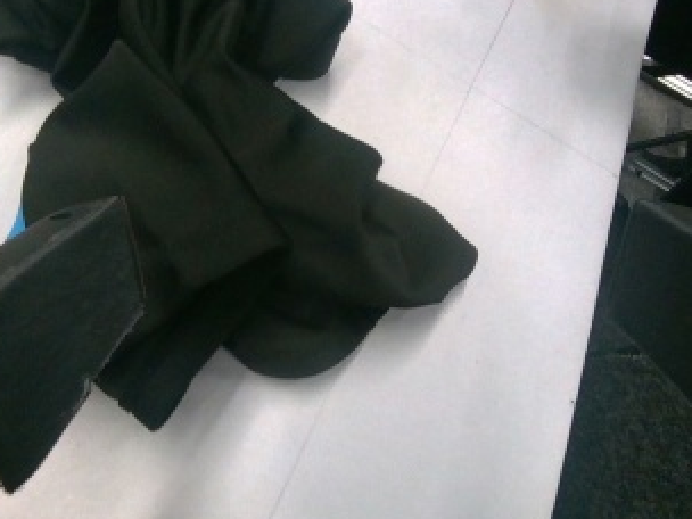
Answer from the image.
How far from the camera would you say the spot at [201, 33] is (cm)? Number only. 17.5
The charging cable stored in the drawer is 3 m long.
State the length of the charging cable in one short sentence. The charging cable is 3 m long.
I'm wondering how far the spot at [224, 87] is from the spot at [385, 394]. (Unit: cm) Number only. 13.6
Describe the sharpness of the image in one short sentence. The image is a little soft and grainy.
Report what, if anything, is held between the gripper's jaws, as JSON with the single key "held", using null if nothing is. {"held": null}
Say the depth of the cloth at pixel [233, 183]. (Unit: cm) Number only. 15.0
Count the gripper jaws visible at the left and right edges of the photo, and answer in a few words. Two jaws
